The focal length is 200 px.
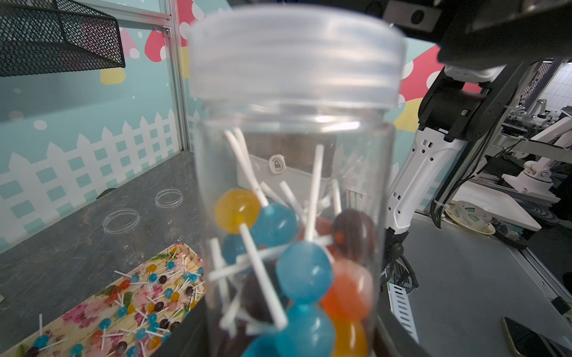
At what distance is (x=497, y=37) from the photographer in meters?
0.073

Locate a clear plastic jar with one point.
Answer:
(294, 185)

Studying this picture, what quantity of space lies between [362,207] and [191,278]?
45.7 cm

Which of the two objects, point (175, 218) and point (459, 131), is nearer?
point (459, 131)

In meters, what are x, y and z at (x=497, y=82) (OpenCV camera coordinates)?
(0.295, -0.120, 0.281)

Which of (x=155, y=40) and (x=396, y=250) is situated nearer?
(x=396, y=250)

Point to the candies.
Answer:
(304, 271)

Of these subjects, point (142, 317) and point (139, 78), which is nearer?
point (142, 317)

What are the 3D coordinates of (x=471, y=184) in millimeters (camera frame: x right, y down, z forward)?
(889, 54, 970)

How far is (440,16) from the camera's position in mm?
97

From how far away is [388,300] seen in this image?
43.9 cm

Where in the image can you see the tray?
(80,311)

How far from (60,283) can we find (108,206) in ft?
0.676

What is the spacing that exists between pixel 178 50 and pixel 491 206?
1.355m

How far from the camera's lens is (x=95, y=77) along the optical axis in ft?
1.734

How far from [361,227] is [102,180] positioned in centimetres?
79.8

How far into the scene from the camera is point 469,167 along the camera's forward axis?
0.622 m

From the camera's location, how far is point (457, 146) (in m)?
0.319

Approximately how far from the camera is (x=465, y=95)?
29.9cm

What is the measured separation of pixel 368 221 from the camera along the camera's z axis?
0.062 meters
